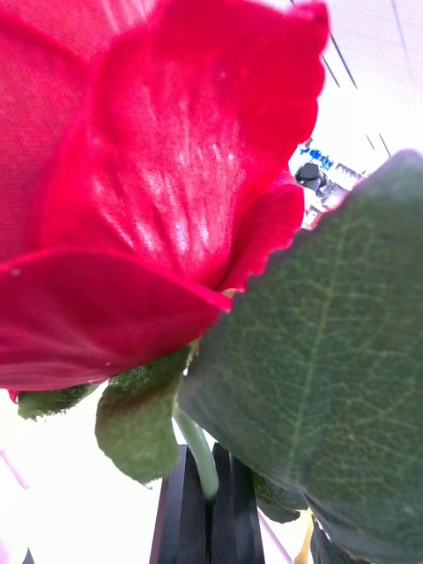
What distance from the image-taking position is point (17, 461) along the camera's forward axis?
1.303 feet

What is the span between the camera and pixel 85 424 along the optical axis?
1.625ft

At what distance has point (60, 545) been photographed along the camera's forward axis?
35.6cm

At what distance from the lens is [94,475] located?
0.441 meters

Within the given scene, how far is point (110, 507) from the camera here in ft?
1.375

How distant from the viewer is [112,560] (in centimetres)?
37.3

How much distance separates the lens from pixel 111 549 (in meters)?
0.382

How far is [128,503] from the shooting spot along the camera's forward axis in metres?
0.437

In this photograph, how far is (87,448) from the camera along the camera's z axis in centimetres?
46.6
